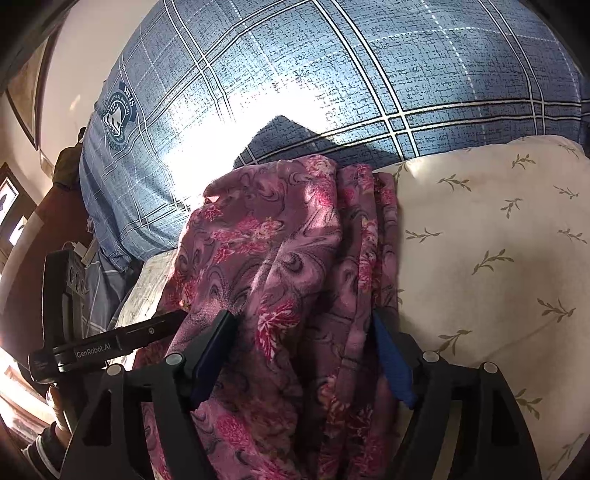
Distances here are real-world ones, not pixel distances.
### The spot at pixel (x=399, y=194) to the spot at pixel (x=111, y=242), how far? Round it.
About 26 inches apart.

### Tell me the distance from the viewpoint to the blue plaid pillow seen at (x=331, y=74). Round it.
It's 5 inches away.

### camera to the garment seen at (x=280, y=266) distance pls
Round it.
Approximately 4 inches.

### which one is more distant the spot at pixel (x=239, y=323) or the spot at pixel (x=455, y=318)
The spot at pixel (x=239, y=323) is the more distant one.

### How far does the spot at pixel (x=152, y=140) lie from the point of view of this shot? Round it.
Maybe 10 inches.

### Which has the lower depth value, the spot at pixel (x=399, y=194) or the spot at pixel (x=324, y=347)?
That's the spot at pixel (x=324, y=347).

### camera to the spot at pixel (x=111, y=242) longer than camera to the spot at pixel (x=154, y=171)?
Yes

